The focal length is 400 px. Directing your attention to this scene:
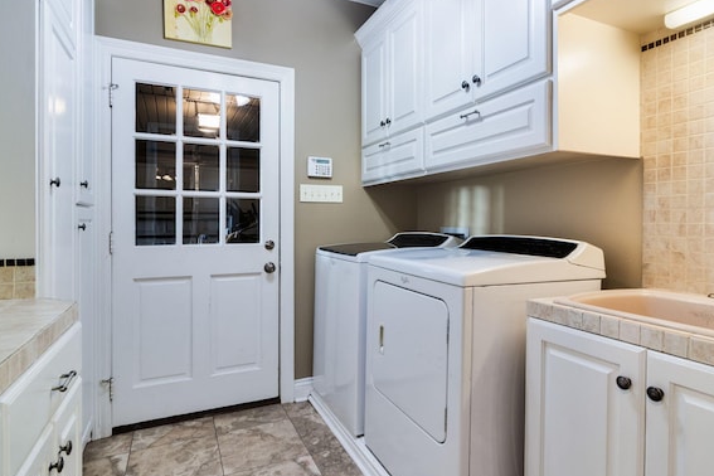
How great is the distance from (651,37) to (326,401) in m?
2.28

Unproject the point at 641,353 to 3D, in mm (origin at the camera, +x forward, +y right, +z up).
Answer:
(882, 650, -263)

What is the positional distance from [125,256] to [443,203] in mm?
1864

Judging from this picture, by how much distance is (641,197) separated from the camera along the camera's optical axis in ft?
4.71

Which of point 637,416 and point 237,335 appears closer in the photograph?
point 637,416

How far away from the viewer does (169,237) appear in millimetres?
2291

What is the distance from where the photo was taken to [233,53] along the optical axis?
2397 mm

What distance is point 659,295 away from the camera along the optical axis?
127 cm

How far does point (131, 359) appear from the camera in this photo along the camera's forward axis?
2.21 metres

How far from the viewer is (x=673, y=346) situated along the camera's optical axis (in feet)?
2.71

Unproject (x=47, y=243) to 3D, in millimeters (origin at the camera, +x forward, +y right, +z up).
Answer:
(1379, -1031, -20)

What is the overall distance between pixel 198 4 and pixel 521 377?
2503 mm

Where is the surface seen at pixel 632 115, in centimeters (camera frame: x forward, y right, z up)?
(143, 102, 45)

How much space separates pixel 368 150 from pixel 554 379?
6.07 ft

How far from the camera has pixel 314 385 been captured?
2.54 m

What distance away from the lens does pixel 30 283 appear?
130cm

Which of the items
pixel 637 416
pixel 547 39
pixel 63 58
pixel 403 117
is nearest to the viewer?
pixel 637 416

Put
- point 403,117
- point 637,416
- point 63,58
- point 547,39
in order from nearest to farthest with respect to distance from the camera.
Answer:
point 637,416
point 547,39
point 63,58
point 403,117

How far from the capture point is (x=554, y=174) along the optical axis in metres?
1.76

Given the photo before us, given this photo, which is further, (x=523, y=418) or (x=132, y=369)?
(x=132, y=369)

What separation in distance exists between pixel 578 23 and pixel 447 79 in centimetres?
57

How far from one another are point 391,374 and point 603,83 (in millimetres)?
1350
